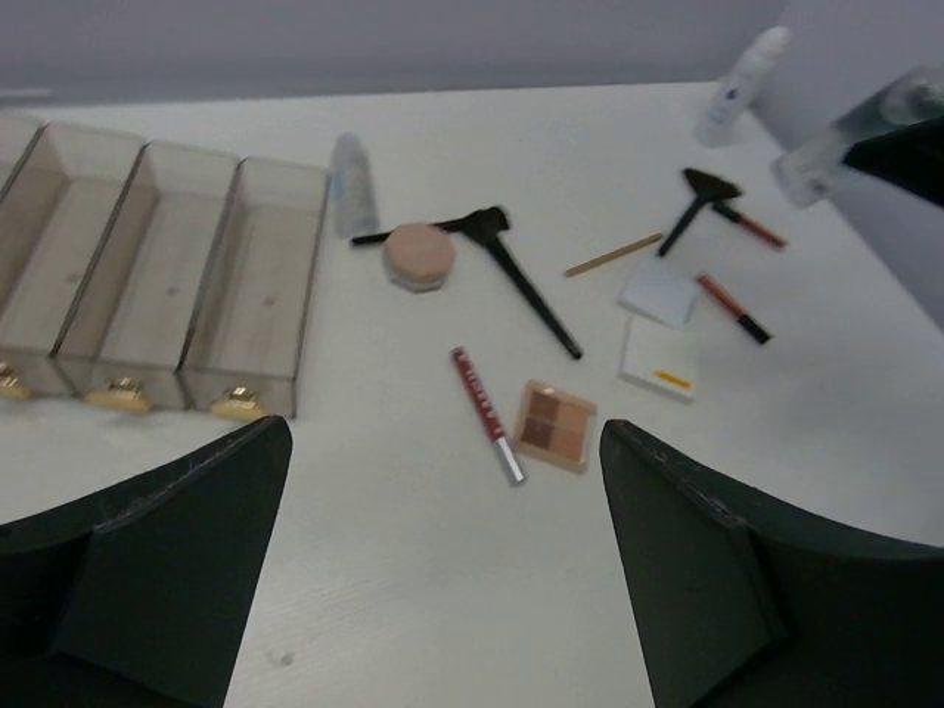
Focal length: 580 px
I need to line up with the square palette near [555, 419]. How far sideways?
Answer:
Right by 82 millimeters.
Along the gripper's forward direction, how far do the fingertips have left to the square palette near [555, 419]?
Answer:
Around 200 millimeters.
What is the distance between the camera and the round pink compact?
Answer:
Around 536 millimeters.
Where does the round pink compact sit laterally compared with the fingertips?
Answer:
Left by 41 millimeters.
